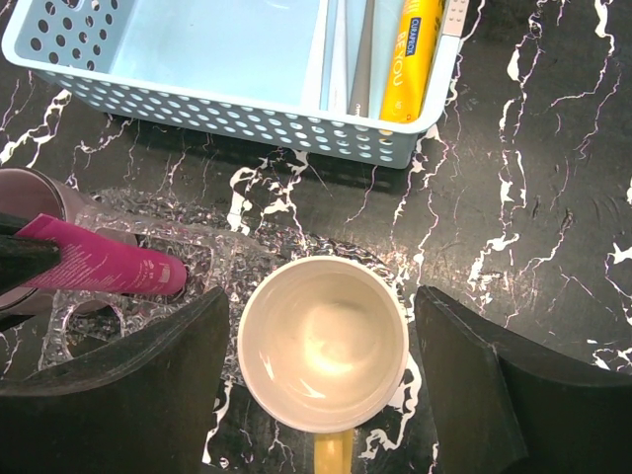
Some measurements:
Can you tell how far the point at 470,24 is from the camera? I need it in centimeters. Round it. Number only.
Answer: 34
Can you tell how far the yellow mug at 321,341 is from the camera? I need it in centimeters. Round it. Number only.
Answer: 29
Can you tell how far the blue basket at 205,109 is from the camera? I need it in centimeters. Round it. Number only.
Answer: 29
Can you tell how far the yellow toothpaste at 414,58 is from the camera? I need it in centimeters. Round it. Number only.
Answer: 30
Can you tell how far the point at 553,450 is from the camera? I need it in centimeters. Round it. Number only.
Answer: 6
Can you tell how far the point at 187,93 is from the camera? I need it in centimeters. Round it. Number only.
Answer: 27
